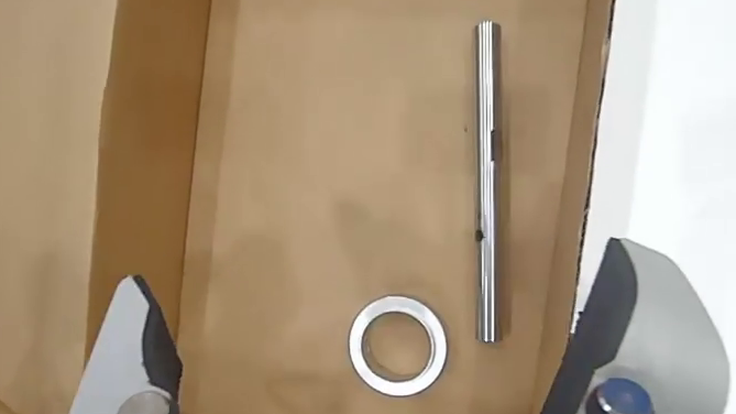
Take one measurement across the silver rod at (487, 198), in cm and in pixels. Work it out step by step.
Physical size ≈ 15.7 cm
Endpoints: (487, 21), (487, 342)
Apparent size = 342 - 21 = 321 px
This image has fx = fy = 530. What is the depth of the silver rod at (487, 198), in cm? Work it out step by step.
Depth = focal length × physical size / apparent size = 530 × 15.7 / 321 = 25.9 cm
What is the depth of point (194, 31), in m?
0.31
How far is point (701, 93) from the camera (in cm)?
24.7
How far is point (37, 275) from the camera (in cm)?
28.6
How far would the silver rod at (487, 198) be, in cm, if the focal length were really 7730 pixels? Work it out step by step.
Depth = focal length × physical size / apparent size = 7730 × 15.7 / 321 = 378.1 cm
